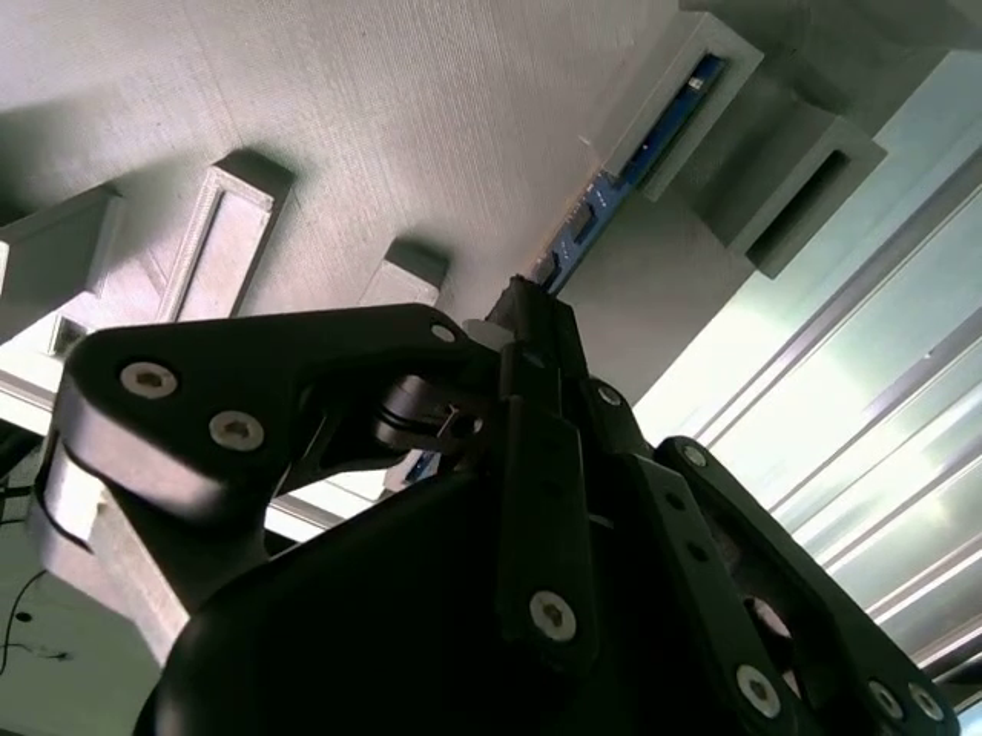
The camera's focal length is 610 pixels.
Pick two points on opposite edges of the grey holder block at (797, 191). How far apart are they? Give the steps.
True span ≈ 2.3 cm
Edges: (757, 155), (828, 219)
Span in the image = √((828 − 757)² + (219 − 155)²) = 96 px
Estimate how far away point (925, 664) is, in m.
0.262
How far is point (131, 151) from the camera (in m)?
0.156
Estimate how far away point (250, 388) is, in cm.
8.2
